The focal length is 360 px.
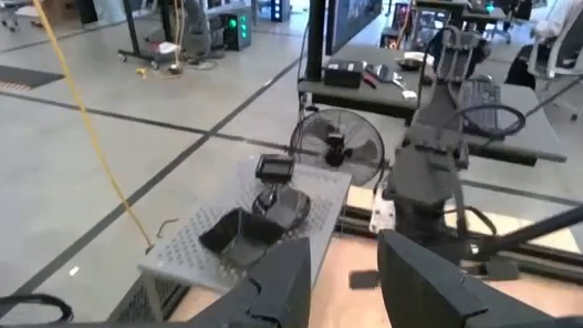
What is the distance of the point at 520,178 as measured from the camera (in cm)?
252.1

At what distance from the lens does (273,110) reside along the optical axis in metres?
3.42

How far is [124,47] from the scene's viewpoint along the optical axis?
4.94 m

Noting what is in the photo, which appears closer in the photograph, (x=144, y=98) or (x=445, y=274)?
(x=445, y=274)

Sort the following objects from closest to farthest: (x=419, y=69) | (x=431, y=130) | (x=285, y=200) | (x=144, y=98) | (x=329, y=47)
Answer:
(x=431, y=130) → (x=285, y=200) → (x=329, y=47) → (x=419, y=69) → (x=144, y=98)

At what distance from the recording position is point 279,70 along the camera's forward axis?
4495mm

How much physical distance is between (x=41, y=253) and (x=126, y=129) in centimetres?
141.3

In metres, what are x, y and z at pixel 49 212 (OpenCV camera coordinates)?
(-1.392, 0.279, 2.095)

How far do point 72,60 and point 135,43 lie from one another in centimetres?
78.3

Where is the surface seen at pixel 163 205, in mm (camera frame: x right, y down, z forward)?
(-769, 251, 2175)

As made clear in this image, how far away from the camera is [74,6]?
223.53 inches

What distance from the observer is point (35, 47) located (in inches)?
193.36

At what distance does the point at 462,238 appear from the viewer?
0.34 metres

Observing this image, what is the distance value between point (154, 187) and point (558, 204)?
2.64 m

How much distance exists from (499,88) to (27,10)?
6.86 m

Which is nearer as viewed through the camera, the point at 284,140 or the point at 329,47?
the point at 329,47

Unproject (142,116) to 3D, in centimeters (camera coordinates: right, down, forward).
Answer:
(-131.5, -41.2, 323.3)

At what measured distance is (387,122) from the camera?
318.3cm

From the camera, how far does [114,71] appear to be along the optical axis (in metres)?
4.22

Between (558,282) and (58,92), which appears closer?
(558,282)

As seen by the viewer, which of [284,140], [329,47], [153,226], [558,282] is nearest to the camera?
[558,282]

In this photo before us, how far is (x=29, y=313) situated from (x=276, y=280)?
187.0 cm

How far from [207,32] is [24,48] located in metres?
2.42
